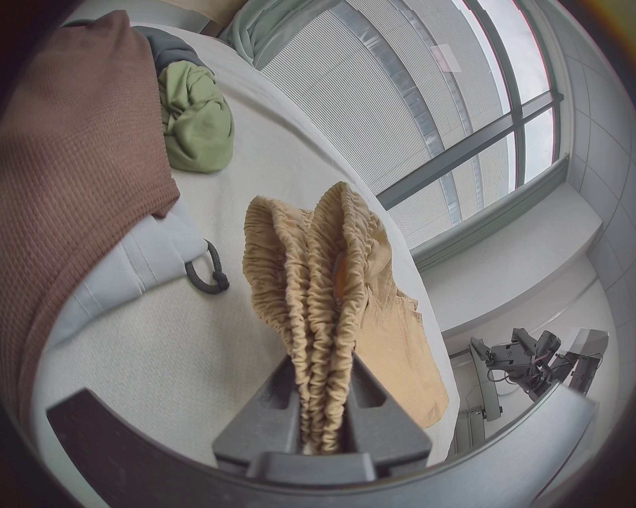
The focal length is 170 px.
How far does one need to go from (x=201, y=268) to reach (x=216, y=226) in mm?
35

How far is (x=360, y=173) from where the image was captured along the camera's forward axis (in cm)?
121.8

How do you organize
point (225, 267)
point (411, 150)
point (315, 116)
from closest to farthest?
point (225, 267) → point (315, 116) → point (411, 150)

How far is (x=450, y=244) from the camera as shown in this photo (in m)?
1.548

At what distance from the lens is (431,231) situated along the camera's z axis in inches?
64.29

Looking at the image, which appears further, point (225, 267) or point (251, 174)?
point (251, 174)

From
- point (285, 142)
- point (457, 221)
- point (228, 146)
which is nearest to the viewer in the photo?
point (228, 146)

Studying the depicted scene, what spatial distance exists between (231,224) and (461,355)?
268.2 centimetres

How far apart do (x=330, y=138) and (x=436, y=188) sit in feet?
3.301

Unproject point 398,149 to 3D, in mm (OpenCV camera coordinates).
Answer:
(594, -776, 1076)

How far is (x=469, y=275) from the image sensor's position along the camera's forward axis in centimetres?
151.4

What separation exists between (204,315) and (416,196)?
1639mm

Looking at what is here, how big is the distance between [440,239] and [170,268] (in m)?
1.985

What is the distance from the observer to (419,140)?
1012 mm

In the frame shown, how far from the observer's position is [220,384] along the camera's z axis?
0.066m

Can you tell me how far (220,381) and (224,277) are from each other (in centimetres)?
5.8

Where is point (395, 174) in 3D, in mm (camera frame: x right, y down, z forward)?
(629, -651, 1240)

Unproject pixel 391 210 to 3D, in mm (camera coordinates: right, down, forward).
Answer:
(652, -389, 1421)

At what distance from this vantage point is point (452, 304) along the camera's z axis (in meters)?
1.547

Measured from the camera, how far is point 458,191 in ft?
4.150

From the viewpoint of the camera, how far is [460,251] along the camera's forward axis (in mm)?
1630

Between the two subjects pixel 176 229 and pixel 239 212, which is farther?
pixel 239 212

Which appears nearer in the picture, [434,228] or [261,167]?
[261,167]
